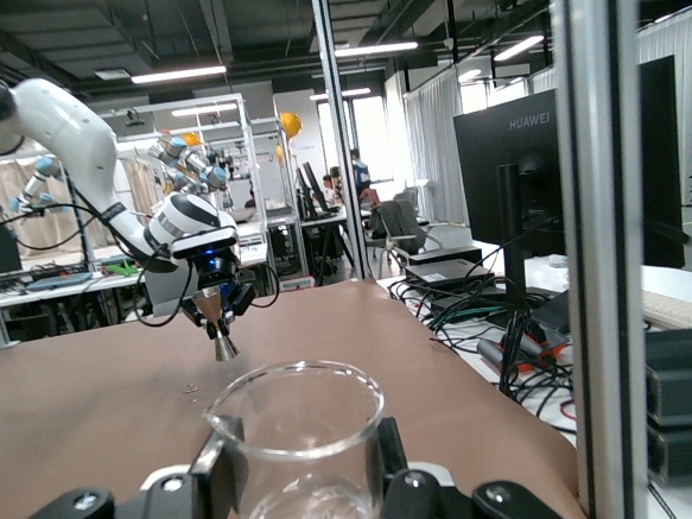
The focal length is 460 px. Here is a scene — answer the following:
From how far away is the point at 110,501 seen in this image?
105 millimetres

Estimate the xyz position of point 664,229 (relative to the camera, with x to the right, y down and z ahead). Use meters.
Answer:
(0.493, -0.046, 0.717)

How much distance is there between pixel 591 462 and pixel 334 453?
1.197 ft

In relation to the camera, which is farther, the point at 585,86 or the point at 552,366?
the point at 552,366

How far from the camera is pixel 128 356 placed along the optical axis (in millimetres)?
1087

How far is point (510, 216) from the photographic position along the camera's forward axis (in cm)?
90.9

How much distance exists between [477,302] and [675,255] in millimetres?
405

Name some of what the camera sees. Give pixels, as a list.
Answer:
- beaker (298, 451)
- jigger (224, 348)

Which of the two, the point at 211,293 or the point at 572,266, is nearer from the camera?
the point at 572,266

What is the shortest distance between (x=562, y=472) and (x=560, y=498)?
42 mm

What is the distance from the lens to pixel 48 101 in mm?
809

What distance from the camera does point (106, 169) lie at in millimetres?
876

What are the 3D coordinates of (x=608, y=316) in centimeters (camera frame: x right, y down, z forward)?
(20.0, 4.4, 35.1)

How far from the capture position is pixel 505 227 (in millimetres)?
922

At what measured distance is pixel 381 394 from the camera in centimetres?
14.6

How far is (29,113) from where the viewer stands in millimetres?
791

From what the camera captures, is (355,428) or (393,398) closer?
(355,428)

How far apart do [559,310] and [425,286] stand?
0.40 metres
